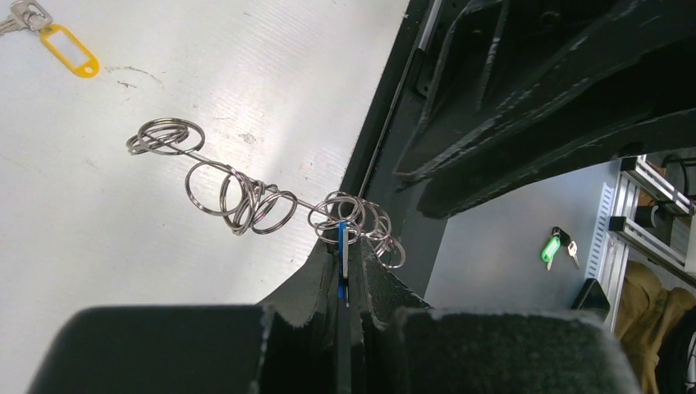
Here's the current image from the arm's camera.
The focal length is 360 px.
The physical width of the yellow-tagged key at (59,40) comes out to 22 millimetres.
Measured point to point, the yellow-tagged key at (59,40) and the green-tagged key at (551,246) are 683 millimetres apart.
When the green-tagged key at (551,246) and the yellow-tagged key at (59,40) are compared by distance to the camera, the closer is the yellow-tagged key.
